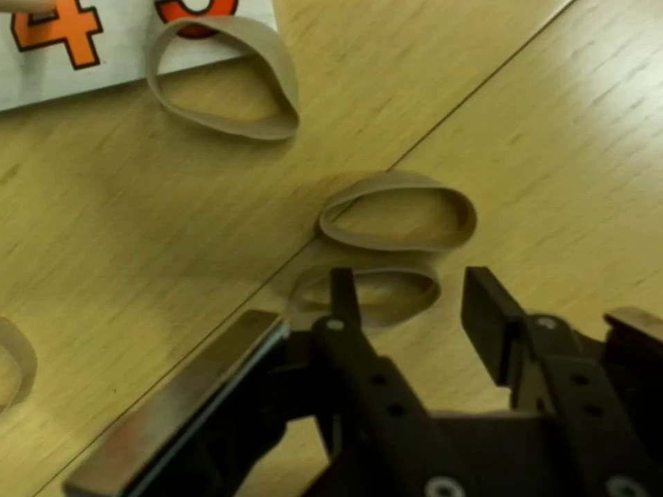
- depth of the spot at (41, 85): 16.1 cm
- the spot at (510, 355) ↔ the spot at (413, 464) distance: 7.0 cm
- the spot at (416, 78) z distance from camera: 16.4 cm
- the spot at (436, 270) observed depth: 18.9 cm
